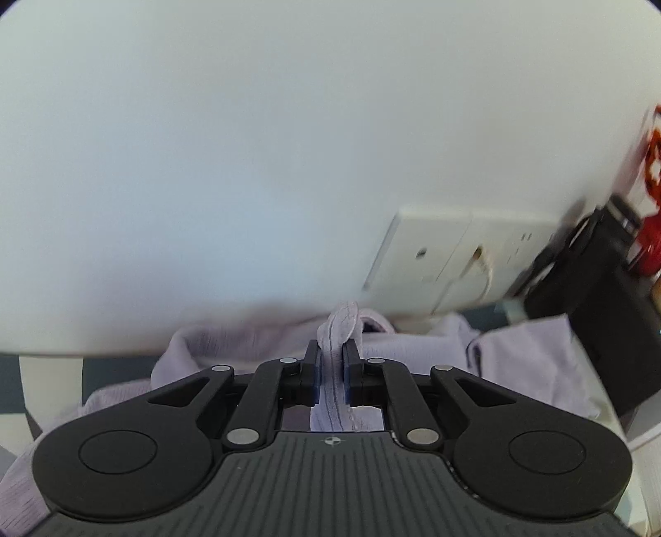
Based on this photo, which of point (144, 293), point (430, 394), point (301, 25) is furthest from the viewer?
point (144, 293)

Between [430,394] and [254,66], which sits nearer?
[430,394]

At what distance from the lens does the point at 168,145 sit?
139mm

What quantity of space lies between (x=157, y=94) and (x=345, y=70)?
0.316 ft

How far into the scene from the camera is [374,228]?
9.21 inches

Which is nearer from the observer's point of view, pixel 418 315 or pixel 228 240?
pixel 228 240

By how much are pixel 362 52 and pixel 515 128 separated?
14.0cm

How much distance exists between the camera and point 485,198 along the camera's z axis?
24.4cm

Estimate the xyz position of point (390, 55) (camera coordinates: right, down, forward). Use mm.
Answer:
(30, -113, 132)

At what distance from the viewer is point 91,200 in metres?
0.142

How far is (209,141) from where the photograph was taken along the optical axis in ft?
0.480

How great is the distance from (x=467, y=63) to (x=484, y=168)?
3.75 inches

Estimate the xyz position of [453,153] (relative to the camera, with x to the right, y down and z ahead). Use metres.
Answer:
(0.086, -0.084, 0.197)

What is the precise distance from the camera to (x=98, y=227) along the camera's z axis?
157 mm

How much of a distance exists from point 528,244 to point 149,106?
391 millimetres

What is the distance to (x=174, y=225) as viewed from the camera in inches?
7.04

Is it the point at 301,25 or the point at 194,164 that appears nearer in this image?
the point at 301,25

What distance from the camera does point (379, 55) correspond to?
5.17 inches

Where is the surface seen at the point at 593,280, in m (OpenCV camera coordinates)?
(0.341, 0.012, 0.298)

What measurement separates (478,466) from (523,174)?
26.6 cm

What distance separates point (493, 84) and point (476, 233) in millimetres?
151

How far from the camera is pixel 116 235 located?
16.7 centimetres

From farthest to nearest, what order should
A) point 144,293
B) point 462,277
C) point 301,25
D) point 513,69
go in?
point 462,277 > point 144,293 > point 513,69 > point 301,25
